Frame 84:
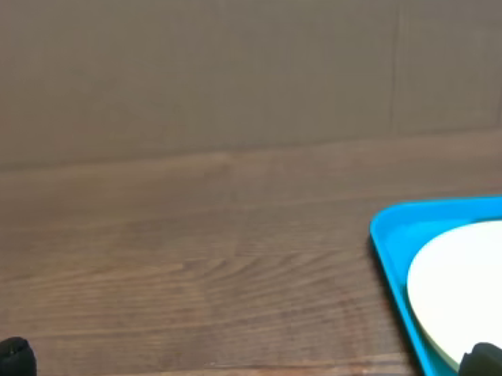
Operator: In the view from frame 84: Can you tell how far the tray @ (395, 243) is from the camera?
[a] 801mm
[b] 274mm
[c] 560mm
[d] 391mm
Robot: d
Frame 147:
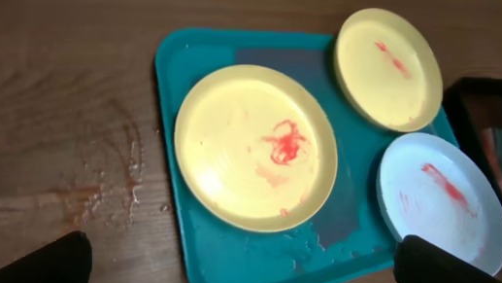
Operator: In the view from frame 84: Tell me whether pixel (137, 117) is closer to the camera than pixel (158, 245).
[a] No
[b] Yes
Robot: a
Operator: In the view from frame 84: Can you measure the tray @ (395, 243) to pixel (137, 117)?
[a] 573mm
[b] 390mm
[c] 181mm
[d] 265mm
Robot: b
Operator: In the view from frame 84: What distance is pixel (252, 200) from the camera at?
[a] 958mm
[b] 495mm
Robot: b
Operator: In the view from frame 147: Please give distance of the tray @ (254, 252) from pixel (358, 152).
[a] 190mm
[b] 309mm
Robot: a
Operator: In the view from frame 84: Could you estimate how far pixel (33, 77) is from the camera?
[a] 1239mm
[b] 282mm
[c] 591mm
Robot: c
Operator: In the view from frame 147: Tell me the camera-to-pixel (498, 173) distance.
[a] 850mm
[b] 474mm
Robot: b
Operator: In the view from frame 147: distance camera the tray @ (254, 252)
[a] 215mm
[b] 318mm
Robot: b
